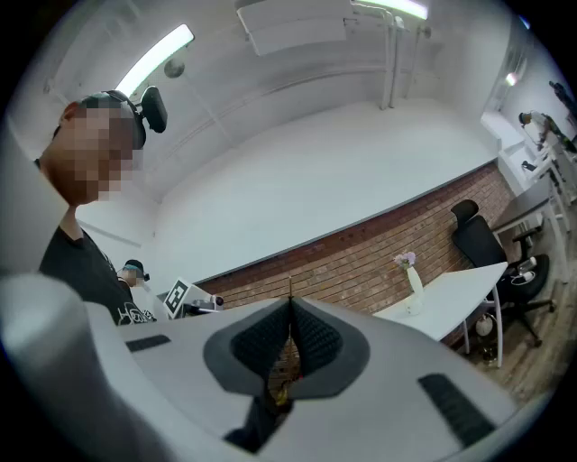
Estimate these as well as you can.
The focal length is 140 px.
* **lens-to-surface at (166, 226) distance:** 1.681 m
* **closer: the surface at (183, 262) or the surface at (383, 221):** the surface at (383, 221)
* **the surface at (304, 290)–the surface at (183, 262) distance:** 1.386 m
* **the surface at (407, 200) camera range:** 0.922 m
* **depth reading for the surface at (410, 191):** 0.915 m
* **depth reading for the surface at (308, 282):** 1.057 m
